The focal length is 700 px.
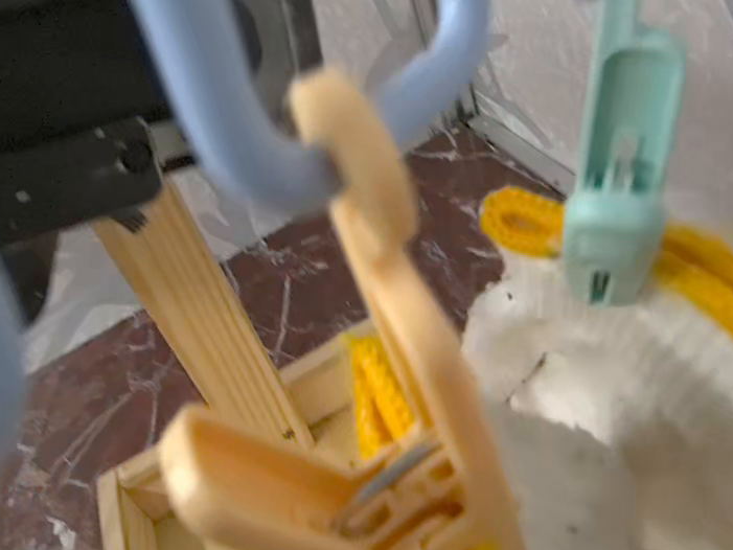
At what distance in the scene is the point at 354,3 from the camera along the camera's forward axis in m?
0.697

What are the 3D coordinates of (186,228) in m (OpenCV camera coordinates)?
(-0.097, -0.023, 0.374)

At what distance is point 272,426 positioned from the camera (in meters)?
0.467

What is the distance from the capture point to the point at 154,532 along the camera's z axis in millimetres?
481

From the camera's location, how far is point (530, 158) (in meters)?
0.660

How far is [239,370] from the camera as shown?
434 millimetres

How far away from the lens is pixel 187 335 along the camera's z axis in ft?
1.335

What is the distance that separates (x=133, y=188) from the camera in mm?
174

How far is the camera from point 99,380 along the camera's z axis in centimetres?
63.3

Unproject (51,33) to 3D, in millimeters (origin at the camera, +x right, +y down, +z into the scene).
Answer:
(-74, -53, 163)

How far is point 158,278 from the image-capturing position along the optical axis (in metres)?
0.381
